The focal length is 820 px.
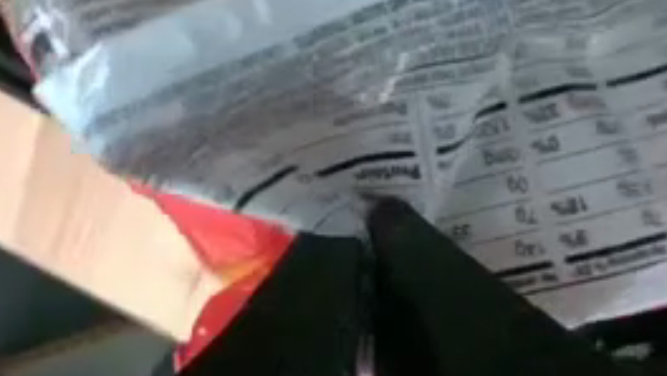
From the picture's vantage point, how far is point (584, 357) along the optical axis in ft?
0.225

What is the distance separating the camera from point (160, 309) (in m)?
0.404

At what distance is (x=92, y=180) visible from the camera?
36.6cm

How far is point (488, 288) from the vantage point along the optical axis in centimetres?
8.1

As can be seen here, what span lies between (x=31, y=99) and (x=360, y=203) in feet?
0.859

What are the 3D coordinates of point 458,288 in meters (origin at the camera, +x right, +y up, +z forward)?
(0.012, -0.010, 0.082)

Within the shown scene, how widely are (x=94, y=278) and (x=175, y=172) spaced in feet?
1.040

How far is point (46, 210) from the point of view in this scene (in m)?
0.386

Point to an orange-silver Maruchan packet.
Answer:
[448,61]

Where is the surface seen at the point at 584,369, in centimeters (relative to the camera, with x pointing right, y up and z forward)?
(1.9, -1.4, 6.7)

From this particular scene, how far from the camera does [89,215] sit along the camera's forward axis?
0.380 meters

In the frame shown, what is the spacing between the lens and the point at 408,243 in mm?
92

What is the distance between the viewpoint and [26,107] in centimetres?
35.1
